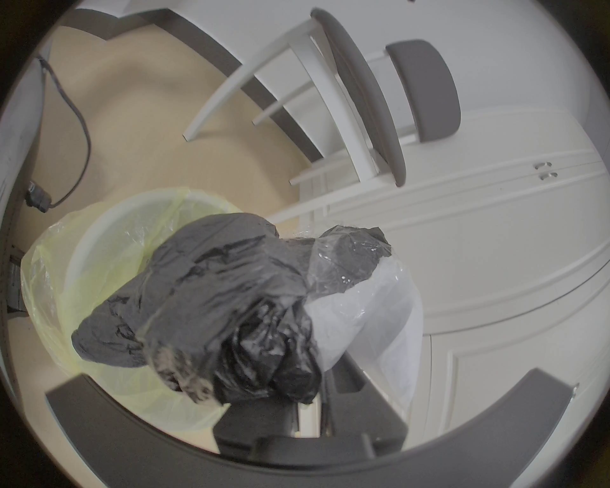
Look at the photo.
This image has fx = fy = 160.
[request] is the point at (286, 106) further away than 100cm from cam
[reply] no
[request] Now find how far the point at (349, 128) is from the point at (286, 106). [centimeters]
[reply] 66.8cm
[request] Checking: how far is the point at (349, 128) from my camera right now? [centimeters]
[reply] 25.2cm
